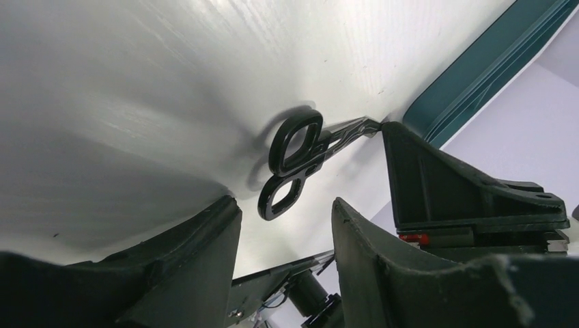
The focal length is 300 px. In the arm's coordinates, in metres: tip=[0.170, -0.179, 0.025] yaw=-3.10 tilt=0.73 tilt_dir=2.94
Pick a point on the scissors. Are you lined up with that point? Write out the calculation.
Scissors: at (292, 167)
Where the gripper would land if lowered vertically: (273, 189)
Gap right in the image ≈ 0.011 m
Gap up in the image ≈ 0.011 m
Image right, in the arm's axes = (cos(yaw), sin(yaw)) = (cos(-3.10), sin(-3.10)) = (-0.999, -0.042)
Image up, in the arm's axes = (-sin(yaw), cos(yaw)) = (0.042, -0.999)
Move = gap right × image right + gap up × image up = 0.011 × (-0.999, -0.042) + 0.011 × (0.042, -0.999) = (-0.011, -0.011) m
Target = tip + move = (0.170, -0.179) + (-0.011, -0.011) = (0.159, -0.190) m
Distance to move = √((-0.011)² + (-0.011)²) = 0.016 m
Lined up (within 0.02 m)? 0.016 < 0.02, so yes
